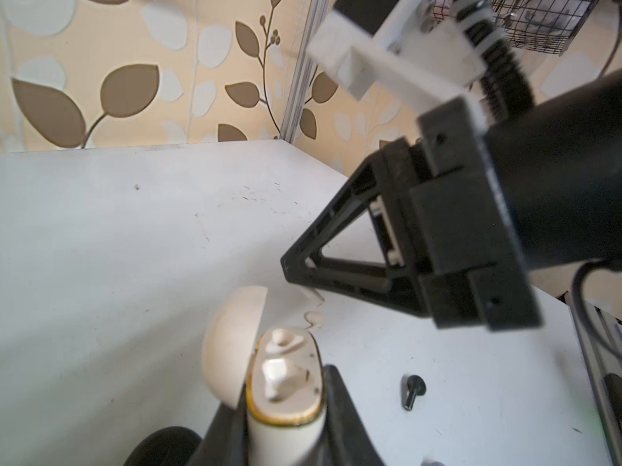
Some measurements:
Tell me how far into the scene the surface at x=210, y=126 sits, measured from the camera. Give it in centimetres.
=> It's 58.3 cm away.
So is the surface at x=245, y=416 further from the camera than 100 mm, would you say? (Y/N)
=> N
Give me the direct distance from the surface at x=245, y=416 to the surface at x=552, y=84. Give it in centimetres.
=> It's about 65.7 cm.
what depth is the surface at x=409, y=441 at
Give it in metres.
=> Looks like 0.214 m.
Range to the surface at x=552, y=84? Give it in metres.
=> Its depth is about 0.482 m.
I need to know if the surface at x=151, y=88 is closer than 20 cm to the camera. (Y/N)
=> N
